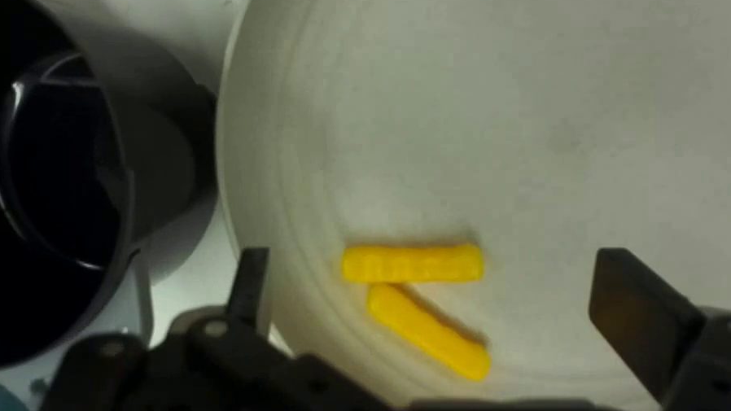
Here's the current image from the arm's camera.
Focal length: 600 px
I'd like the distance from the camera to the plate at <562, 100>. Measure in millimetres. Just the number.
218

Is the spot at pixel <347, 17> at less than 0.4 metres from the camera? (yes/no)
yes

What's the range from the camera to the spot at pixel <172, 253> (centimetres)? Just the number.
20

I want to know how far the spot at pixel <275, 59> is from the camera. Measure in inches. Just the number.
8

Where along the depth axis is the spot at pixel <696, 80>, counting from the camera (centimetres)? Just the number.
21

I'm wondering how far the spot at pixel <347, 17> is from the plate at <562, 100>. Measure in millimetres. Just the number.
82

